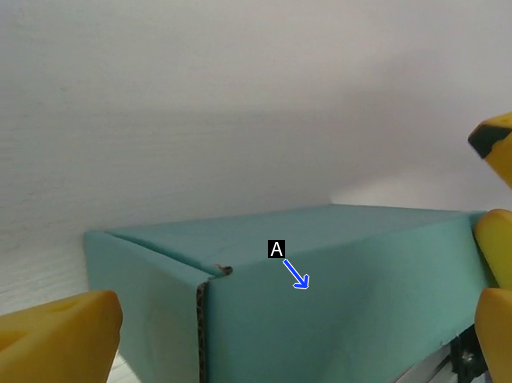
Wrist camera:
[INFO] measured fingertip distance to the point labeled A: 9 millimeters.
